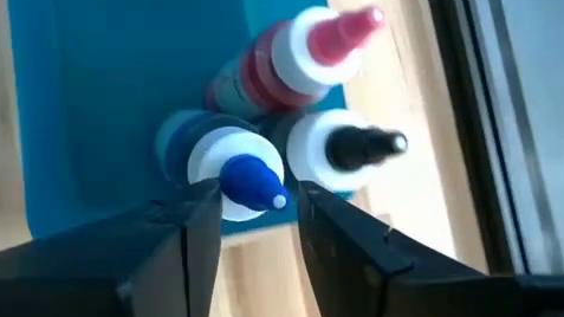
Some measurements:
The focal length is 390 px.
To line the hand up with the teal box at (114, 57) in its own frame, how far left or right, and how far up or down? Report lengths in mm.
To center the teal box at (114, 57) on the tool axis, the gripper moves 70 mm left and 21 mm up.
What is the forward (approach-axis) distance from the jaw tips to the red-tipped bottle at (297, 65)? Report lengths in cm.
Looks like 2.8 cm.
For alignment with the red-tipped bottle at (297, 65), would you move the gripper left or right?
Right for the red-tipped bottle at (297, 65).
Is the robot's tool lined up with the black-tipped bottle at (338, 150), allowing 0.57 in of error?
No.
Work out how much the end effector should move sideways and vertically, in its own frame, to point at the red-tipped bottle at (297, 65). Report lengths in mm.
The gripper should go 12 mm right and 32 mm up.
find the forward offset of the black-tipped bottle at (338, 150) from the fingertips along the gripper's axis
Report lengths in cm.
I'd say 1.2 cm.
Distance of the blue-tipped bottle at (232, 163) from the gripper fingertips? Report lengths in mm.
14 mm.
